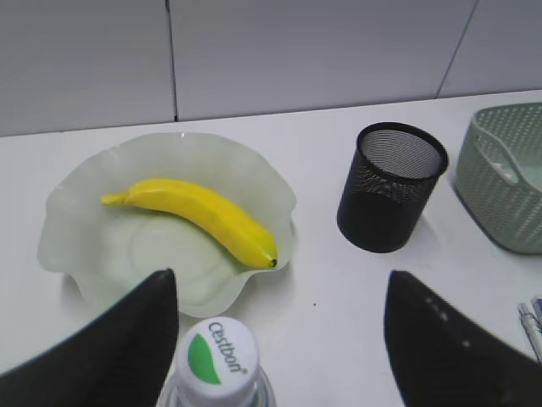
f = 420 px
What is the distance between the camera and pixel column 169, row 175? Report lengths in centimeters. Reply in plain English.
That's 43.4 cm.
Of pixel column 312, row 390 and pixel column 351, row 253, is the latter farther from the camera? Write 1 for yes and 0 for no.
1
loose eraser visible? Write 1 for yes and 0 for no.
0
